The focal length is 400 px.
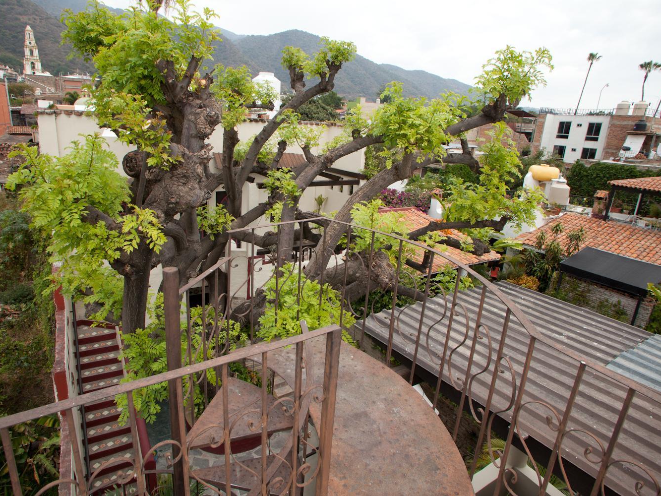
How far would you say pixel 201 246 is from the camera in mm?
6575

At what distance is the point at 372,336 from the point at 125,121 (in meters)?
4.21

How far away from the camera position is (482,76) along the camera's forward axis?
6.28 metres

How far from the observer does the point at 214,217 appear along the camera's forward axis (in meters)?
6.87

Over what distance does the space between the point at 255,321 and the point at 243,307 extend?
0.39 metres

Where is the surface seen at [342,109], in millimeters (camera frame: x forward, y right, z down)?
(37653, 1095, -13012)

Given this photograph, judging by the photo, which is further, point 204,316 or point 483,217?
point 483,217

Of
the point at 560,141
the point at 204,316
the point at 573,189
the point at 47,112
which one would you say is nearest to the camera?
the point at 204,316

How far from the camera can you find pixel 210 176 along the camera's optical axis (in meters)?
7.18

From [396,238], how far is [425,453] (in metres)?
1.45

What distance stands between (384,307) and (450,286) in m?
1.57

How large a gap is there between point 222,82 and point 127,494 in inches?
278

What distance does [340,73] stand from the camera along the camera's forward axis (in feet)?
238

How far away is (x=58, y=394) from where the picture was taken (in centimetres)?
577

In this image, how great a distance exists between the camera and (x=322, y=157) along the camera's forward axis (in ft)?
23.6

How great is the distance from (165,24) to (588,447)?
5.43 meters

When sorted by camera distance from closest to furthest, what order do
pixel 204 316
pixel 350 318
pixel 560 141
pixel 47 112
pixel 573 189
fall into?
pixel 204 316, pixel 350 318, pixel 47 112, pixel 573 189, pixel 560 141

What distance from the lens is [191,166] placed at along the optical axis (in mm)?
4973

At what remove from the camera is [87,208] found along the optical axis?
13.5 feet

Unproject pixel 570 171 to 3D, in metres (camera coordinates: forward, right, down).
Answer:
(25.52, 15.10, -4.79)

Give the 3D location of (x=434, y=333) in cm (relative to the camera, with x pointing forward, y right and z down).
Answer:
(600, 154, 127)

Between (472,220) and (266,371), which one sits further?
(472,220)
